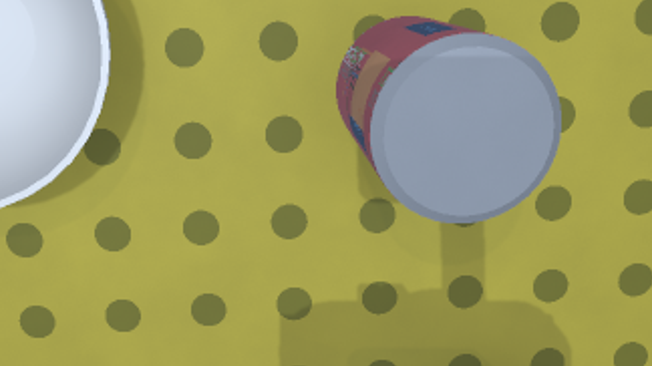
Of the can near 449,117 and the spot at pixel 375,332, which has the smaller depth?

The can near 449,117 is the nearer one.

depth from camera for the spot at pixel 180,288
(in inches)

Estimated at 17 inches.

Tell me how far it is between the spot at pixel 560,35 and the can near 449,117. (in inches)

About 6 inches.

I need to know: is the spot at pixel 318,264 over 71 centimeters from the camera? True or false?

False.

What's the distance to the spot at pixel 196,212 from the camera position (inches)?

Looks like 17 inches.

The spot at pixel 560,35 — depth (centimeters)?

I'd say 42 centimeters.

